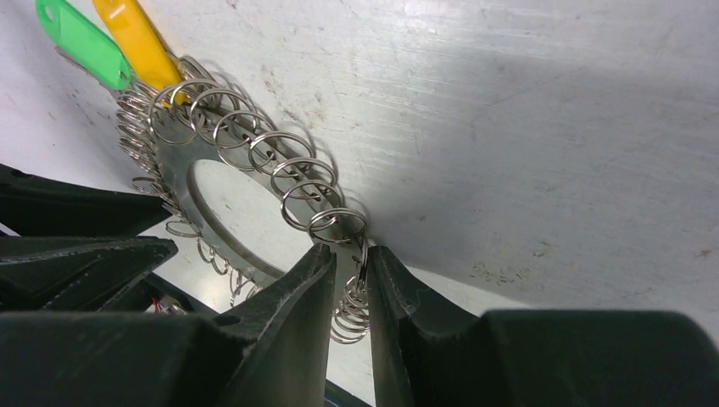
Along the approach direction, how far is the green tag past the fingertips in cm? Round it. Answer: About 7 cm along the axis.
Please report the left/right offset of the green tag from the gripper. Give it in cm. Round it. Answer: I'd say 12 cm to the left.
